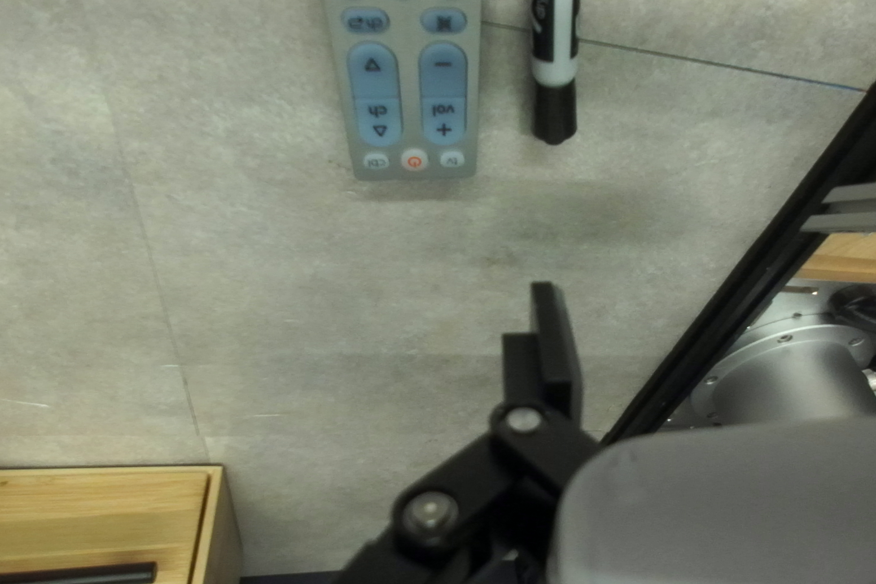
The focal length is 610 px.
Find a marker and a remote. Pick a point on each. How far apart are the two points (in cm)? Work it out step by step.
Marker: pixel (558, 126), depth ≈ 22.9 cm
Remote: pixel (404, 24), depth ≈ 18.6 cm
Difference across the image ≈ 5.4 cm
Depth difference = 22.9 - 18.6 = 4.3 cm
Total distance = √(difference across the image² + depth difference²) = √(5.4² + 4.3²) = 6.9 cm
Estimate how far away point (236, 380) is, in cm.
36.0
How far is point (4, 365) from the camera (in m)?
0.32
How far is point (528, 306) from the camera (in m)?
0.34
